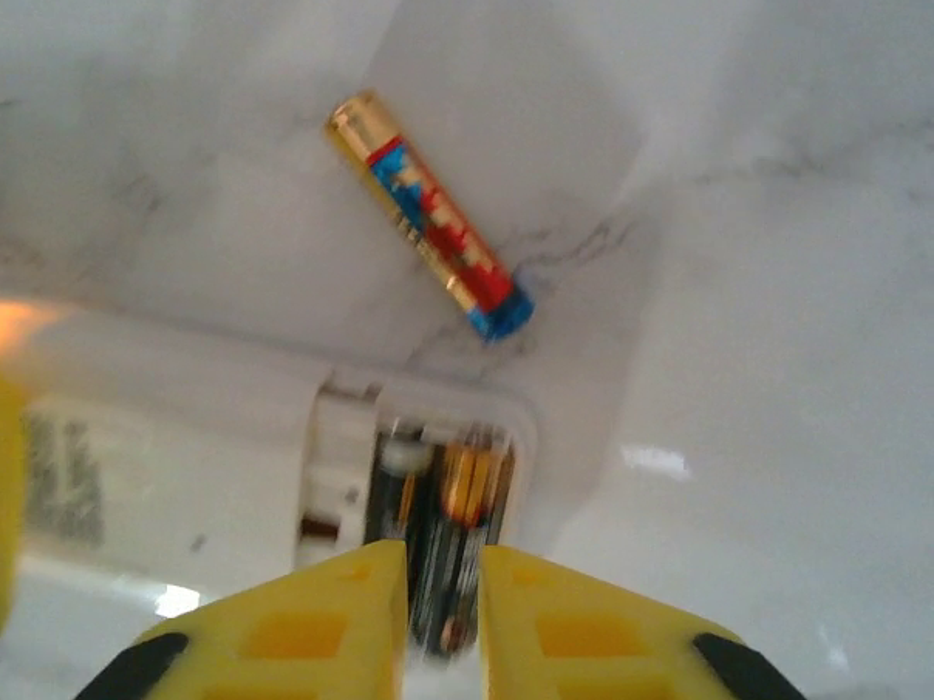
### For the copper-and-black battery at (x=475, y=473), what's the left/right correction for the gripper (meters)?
Right 0.005 m.

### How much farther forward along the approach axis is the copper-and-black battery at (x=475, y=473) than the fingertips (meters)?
0.010 m.

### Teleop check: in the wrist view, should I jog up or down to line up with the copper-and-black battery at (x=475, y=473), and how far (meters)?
Up 0.011 m.

